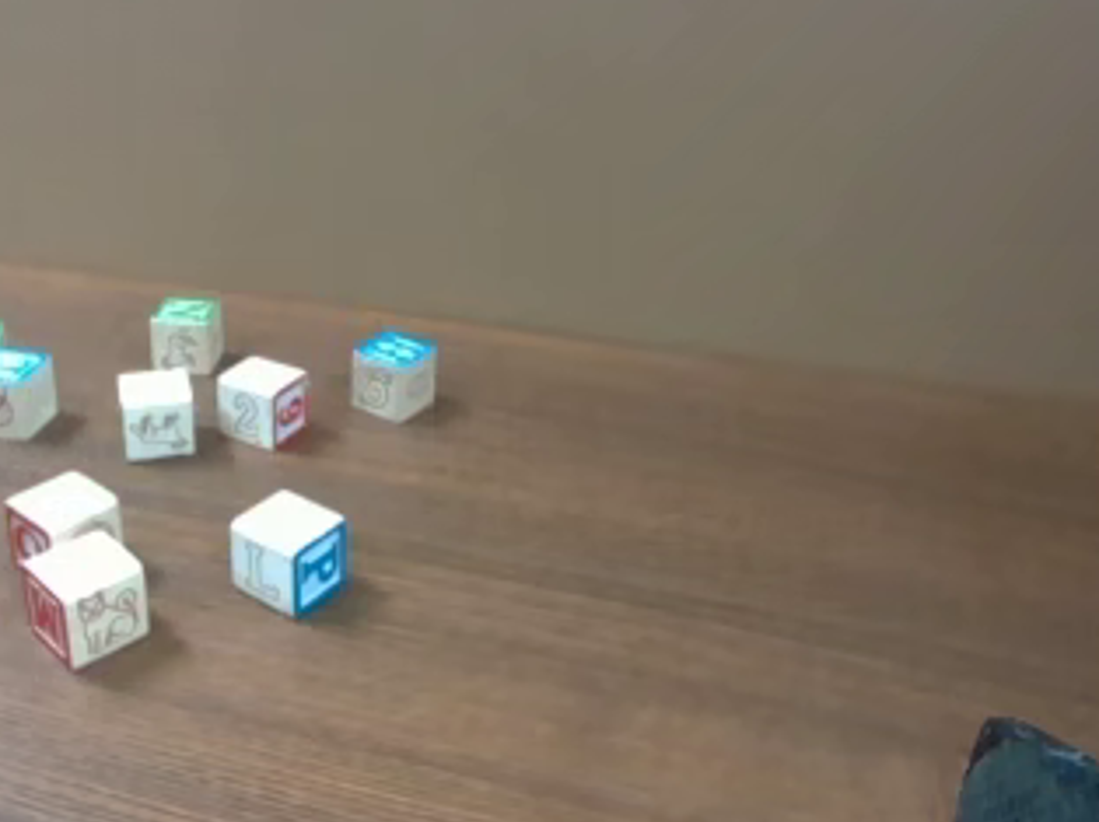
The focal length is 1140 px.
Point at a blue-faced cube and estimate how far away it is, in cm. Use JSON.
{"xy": [288, 533], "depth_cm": 39.9}
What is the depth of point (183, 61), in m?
0.63
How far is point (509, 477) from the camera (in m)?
0.50
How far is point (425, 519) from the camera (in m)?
0.46
